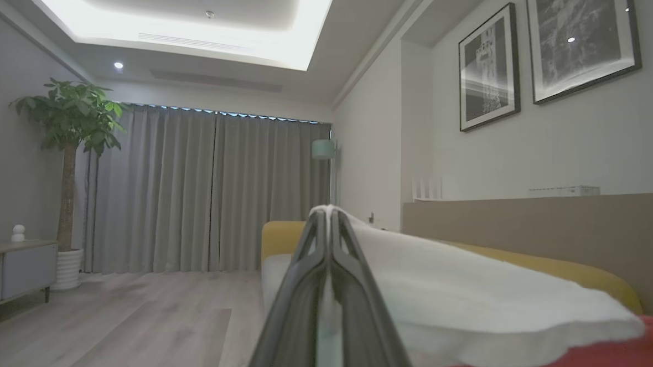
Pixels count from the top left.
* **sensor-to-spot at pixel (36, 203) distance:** 7.4 feet.
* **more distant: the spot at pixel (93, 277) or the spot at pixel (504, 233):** The spot at pixel (93, 277).
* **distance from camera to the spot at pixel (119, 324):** 5.6 feet.
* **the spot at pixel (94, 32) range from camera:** 8.7 feet.
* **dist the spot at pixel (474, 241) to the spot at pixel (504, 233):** 0.6 feet.
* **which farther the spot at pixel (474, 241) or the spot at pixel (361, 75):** The spot at pixel (361, 75).
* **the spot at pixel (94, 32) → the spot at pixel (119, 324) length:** 9.1 feet.
